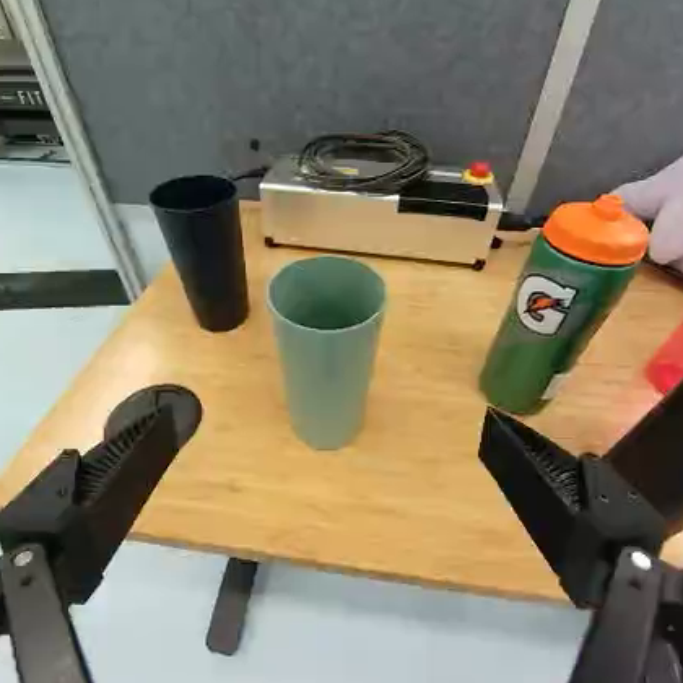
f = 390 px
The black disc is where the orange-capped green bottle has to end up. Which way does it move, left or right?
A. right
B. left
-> B
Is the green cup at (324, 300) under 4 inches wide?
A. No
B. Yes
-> B
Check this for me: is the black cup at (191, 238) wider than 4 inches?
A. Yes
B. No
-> B
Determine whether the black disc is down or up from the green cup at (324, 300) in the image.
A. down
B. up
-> A
